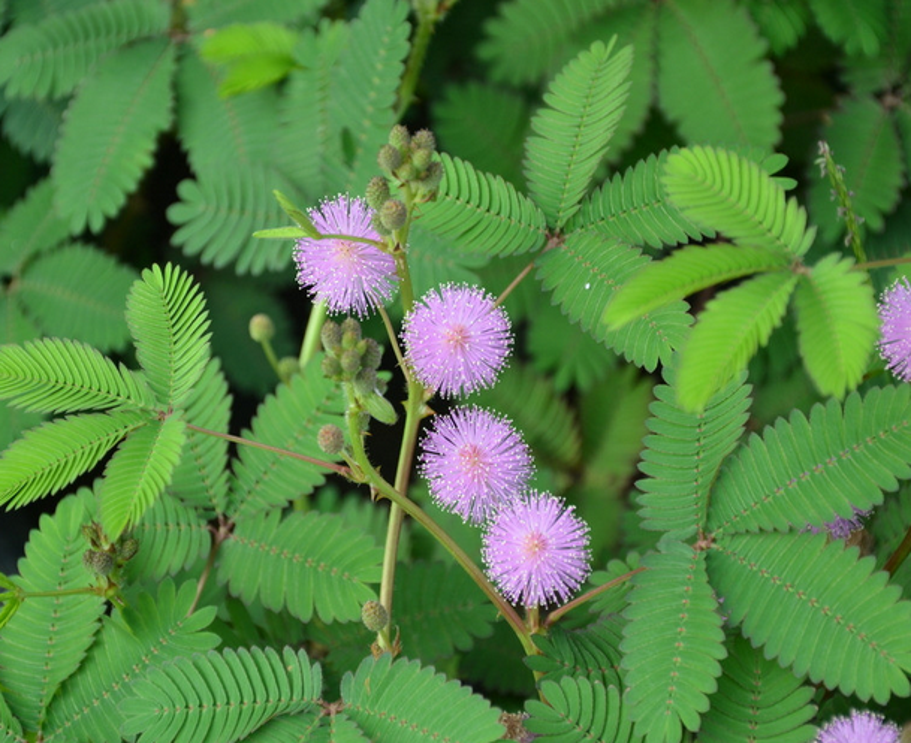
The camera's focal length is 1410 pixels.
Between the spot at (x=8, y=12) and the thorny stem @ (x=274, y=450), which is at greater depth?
The spot at (x=8, y=12) is further away.
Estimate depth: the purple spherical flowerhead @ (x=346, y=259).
Depth: 9.3 inches.
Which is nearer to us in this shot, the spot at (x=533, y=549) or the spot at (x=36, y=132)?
That's the spot at (x=533, y=549).
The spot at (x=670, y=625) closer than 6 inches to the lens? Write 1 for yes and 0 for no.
0
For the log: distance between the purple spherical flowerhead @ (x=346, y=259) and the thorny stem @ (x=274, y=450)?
My estimate is 1.5 inches.
